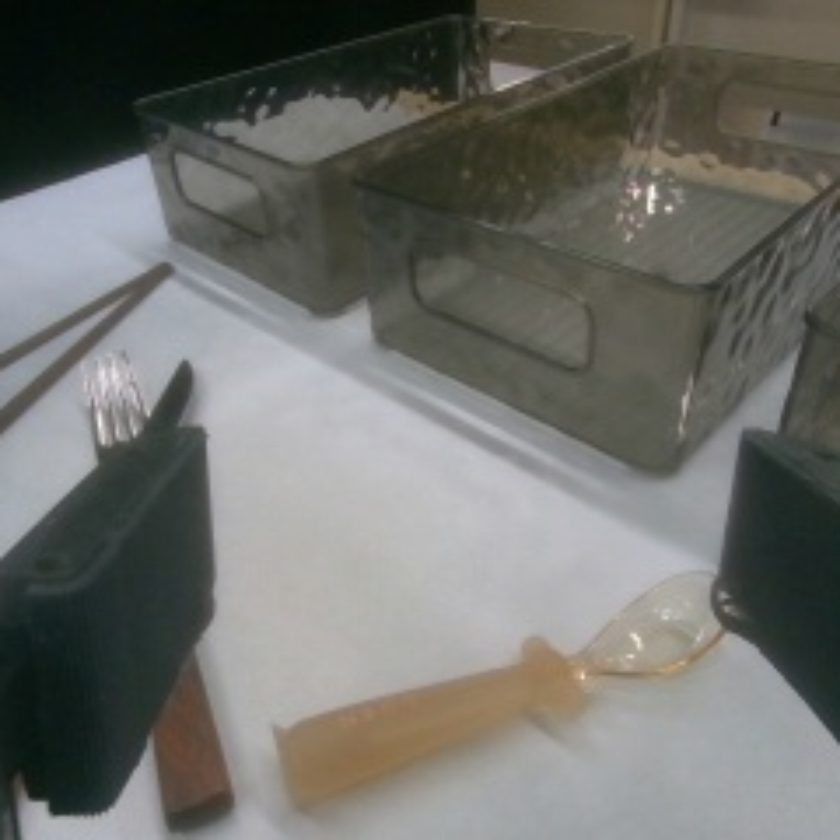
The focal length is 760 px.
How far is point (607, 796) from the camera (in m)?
0.18
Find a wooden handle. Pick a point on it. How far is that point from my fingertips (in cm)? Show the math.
Where the fingertips would meet: pixel (458, 464), depth ≈ 11.2 cm
Wooden handle: pixel (351, 743), depth ≈ 18.4 cm
Forward = object depth − fingertip depth = 18.4 − 11.2 = 7.2 cm
Right of the fingertips ≈ -2.0 cm
Down from the fingertips ≈ 7.2 cm
Distance = √(forward² + right² + down²) = √(7.2² + (-2.0)² + 7.2²) = 10.4 cm
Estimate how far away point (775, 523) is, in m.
0.09
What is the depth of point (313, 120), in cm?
49.4
